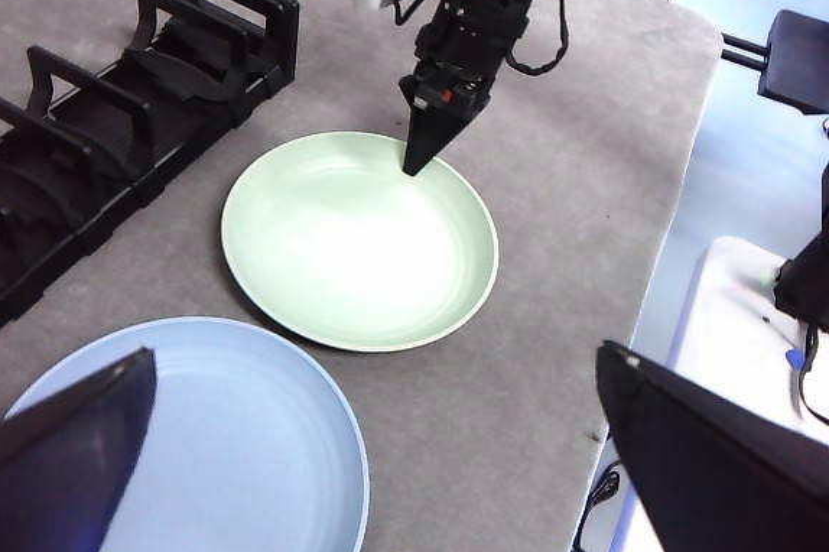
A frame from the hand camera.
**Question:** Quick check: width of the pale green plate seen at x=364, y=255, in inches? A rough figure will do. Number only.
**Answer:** 8

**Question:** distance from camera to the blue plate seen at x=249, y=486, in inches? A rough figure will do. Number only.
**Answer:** 15

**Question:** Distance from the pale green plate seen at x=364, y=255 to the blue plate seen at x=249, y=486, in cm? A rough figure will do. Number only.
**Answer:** 18

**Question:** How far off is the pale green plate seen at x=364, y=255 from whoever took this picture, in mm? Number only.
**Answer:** 486

